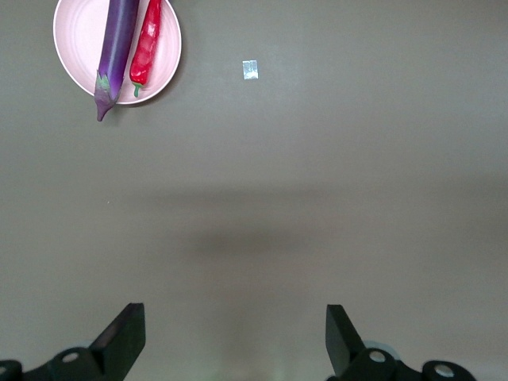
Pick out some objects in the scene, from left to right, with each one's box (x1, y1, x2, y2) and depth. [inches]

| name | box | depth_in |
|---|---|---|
| pink plate | [53, 0, 182, 104] | 19.4 |
| purple eggplant | [94, 0, 140, 121] | 17.7 |
| red chili pepper | [129, 0, 161, 97] | 19.2 |
| small silver square | [243, 60, 258, 80] | 20.7 |

